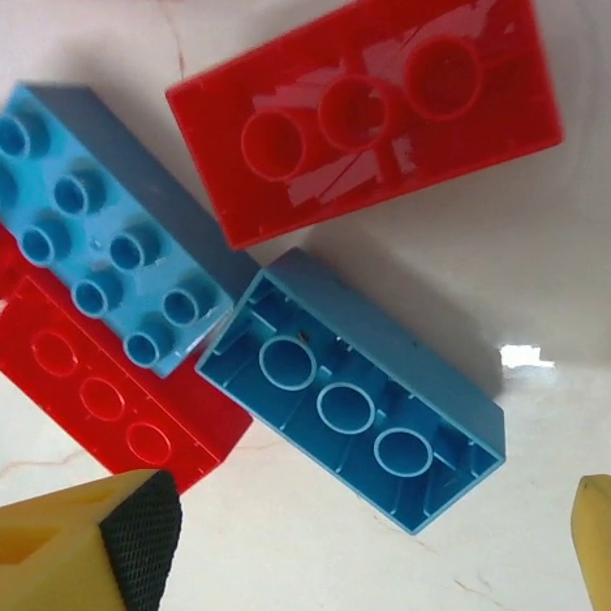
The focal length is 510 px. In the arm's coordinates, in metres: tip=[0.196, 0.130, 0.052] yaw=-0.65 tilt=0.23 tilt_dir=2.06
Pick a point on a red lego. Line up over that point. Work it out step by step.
Red lego: pixel (390, 98)
Going straight down, the gripper lands at: (392, 433)
Offset right in the picture ≈ -0.001 m
Offset up in the picture ≈ 0.068 m
Picture right, in the arm's axes = (cos(yaw), sin(yaw)) = (cos(-0.65), sin(-0.65)) = (0.796, -0.605)
Picture up, in the arm's axes = (-sin(yaw), cos(yaw)) = (0.605, 0.796)
Move = offset right * picture right + offset up * picture up = -0.001 * (0.796, -0.605) + 0.068 * (0.605, 0.796) = (0.040, 0.055) m
New position = tip + move = (0.196, 0.130) + (0.040, 0.055) = (0.236, 0.185) m
Length of the move = sqrt(0.040^2 + 0.055^2) = 0.068 m
Lined up already (within 0.02 m)? 0.068 >= 0.02, so no
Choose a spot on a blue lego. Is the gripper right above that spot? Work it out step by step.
Blue lego: pixel (306, 352)
Going straight down, the gripper lands at: (392, 433)
Offset right in the picture ≈ -0.021 m
Offset up in the picture ≈ 0.014 m
Picture right, in the arm's axes = (cos(yaw), sin(yaw)) = (cos(-0.65), sin(-0.65)) = (0.796, -0.605)
Picture up, in the arm's axes = (-sin(yaw), cos(yaw)) = (0.605, 0.796)
Move = offset right * picture right + offset up * picture up = -0.021 * (0.796, -0.605) + 0.014 * (0.605, 0.796) = (-0.008, 0.024) m
New position = tip + move = (0.196, 0.130) + (-0.008, 0.024) = (0.188, 0.154) m
Length of the move = sqrt((-0.008)^2 + 0.024^2) = 0.025 m
Lined up (within 0.02 m)? 0.025 >= 0.02, so no
